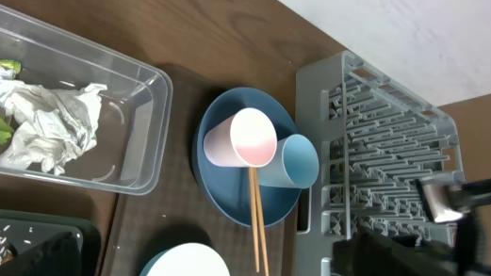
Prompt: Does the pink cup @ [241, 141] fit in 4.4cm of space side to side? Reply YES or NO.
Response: NO

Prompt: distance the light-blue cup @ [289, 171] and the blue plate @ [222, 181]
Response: 9.9cm

